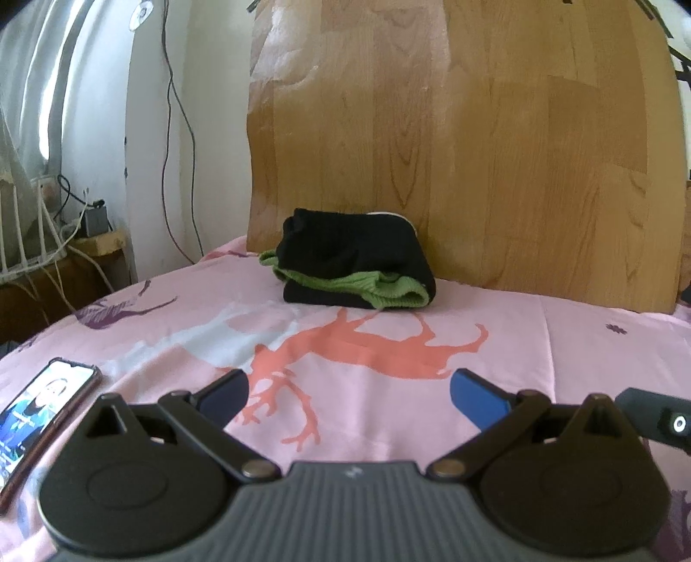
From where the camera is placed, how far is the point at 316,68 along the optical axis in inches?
17.72

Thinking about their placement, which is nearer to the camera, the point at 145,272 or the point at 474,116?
the point at 474,116

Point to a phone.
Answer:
[39, 411]

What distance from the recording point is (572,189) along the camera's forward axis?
37.5cm

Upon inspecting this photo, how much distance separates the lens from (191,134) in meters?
1.059

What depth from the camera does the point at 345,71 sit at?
0.438 metres

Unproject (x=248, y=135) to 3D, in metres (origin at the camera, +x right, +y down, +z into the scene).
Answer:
(-0.195, -0.305, 0.529)

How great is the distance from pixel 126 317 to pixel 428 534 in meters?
0.393

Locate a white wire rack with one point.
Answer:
[30, 242]

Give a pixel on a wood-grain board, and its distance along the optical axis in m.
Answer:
[475,143], 0.411 m

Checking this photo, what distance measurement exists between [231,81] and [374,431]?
4.053ft

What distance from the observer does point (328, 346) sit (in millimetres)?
285

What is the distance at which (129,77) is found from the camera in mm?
774

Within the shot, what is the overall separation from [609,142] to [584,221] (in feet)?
0.446

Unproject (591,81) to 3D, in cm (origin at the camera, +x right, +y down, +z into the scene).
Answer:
(35.6, -32.4, 30.2)

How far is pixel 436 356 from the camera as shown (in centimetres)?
27.2

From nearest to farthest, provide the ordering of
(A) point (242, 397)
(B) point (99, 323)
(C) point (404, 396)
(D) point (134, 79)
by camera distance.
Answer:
(A) point (242, 397) → (C) point (404, 396) → (B) point (99, 323) → (D) point (134, 79)

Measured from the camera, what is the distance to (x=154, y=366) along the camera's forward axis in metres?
0.231

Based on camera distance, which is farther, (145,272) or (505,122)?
(145,272)

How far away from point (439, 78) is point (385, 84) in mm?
86

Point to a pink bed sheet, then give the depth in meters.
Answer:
[497, 329], 0.322 meters
